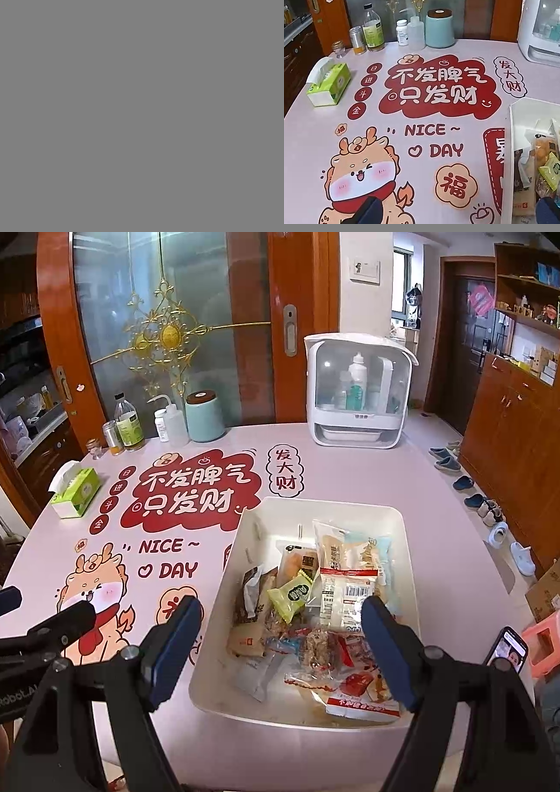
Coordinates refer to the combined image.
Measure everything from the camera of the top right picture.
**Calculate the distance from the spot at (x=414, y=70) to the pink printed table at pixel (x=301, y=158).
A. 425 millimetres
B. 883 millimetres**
A. 425 millimetres

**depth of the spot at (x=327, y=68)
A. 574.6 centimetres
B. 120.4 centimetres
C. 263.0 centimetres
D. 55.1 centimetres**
D. 55.1 centimetres

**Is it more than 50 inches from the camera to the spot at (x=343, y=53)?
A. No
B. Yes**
A. No

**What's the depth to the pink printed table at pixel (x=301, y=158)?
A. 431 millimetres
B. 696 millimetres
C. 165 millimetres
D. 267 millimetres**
A. 431 millimetres

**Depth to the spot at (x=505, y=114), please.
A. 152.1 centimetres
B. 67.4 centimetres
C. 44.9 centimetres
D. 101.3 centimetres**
C. 44.9 centimetres

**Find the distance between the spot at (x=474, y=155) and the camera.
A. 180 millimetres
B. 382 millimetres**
B. 382 millimetres

